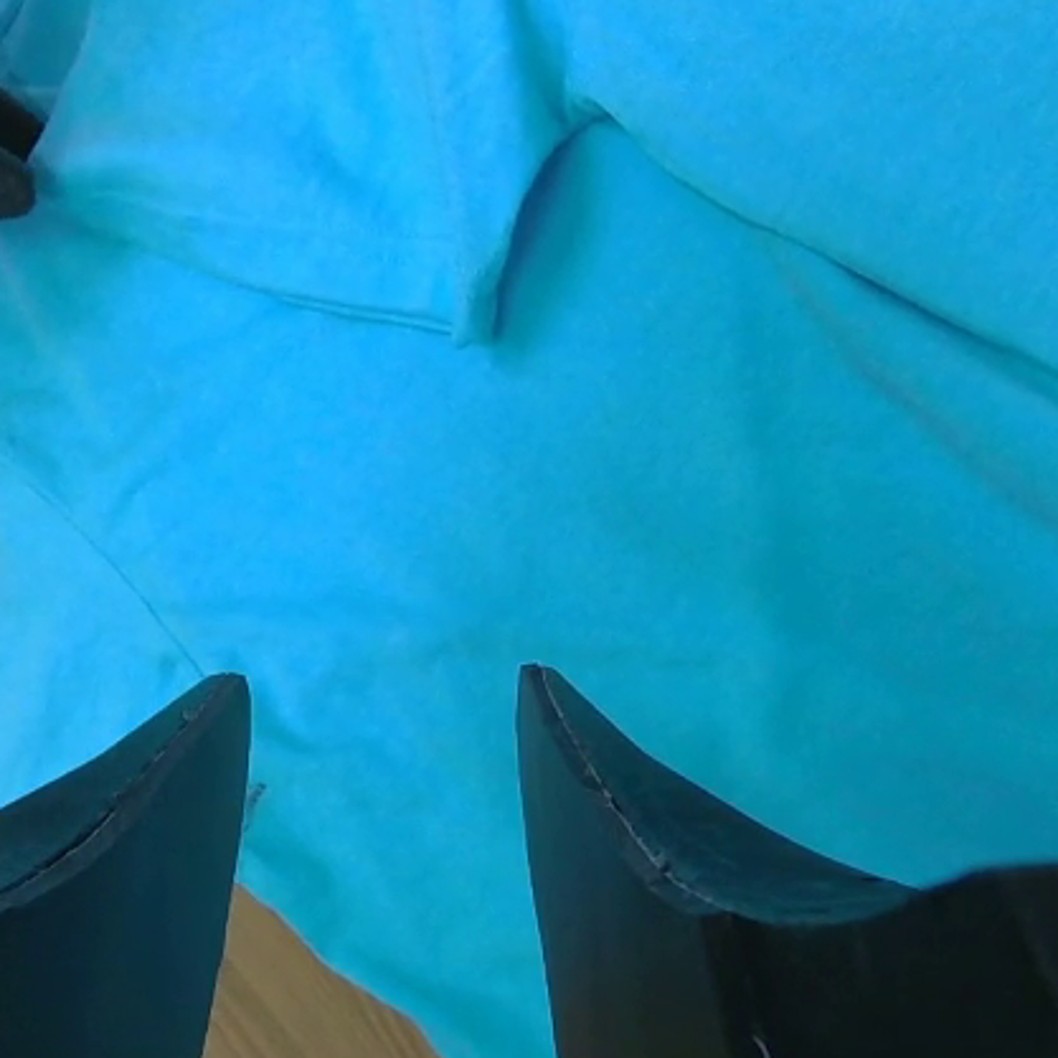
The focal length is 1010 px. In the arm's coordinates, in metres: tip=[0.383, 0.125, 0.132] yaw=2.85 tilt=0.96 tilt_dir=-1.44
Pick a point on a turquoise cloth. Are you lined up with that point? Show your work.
Turquoise cloth: at (711, 336)
Where the gripper would land, going straight down: (615, 633)
Gap right in the image ~ 0.024 m
Gap up in the image ~ 0.066 m
Image right, in the arm's axes = (cos(yaw), sin(yaw)) = (cos(2.85), sin(2.85)) = (-0.958, 0.287)
Image up, in the arm's axes = (-sin(yaw), cos(yaw)) = (-0.287, -0.958)
Move = gap right * image right + gap up * image up = 0.024 * (-0.958, 0.287) + 0.066 * (-0.287, -0.958) = (-0.042, -0.056) m
New position = tip + move = (0.383, 0.125) + (-0.042, -0.056) = (0.341, 0.069) m
Distance to move = sqrt((-0.042)**2 + (-0.056)**2) = 0.070 m
Lined up (within 0.02 m)? 0.070 >= 0.02, so no
